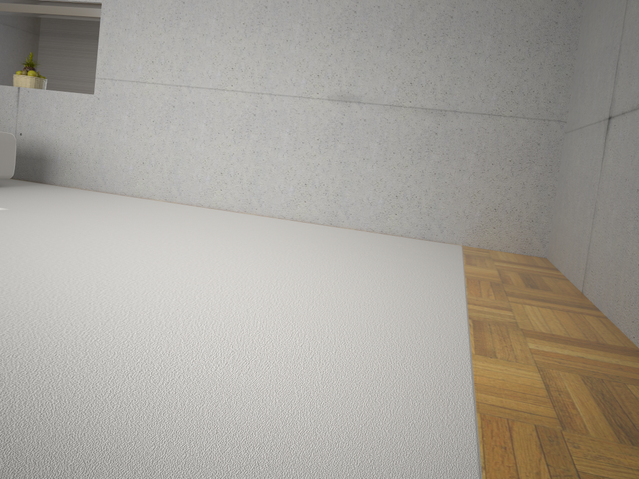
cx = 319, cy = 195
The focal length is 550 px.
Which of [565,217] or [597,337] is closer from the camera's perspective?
[597,337]

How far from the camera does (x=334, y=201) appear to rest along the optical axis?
5236 mm

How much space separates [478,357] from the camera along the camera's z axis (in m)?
2.02

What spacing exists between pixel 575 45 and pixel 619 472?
414 cm

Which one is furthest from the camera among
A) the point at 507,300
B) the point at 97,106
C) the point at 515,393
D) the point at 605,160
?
the point at 97,106

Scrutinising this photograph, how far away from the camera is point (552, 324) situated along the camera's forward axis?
2599 millimetres

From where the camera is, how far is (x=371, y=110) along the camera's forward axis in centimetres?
511

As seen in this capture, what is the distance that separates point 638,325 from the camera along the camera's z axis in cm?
241

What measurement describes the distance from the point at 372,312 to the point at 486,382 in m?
0.73

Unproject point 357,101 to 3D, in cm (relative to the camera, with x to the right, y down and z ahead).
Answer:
(35, -88, 514)

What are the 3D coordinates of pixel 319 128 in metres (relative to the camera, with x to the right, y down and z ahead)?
(0.00, -0.64, 5.23)

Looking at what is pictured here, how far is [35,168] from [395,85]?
13.1ft

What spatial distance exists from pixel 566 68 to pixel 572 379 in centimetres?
350

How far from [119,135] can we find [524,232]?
410cm

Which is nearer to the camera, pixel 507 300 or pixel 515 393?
pixel 515 393

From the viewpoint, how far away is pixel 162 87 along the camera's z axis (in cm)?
561

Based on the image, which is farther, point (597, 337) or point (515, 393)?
point (597, 337)

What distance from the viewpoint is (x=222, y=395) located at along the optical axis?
1.47m

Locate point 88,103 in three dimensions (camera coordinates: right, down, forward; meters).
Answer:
(-2.43, -0.97, 5.82)

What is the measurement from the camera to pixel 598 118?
11.9ft

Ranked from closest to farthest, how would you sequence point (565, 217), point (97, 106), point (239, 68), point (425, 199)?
point (565, 217) → point (425, 199) → point (239, 68) → point (97, 106)

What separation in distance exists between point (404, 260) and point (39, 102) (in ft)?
14.6

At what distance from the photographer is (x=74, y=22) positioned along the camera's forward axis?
1049 cm
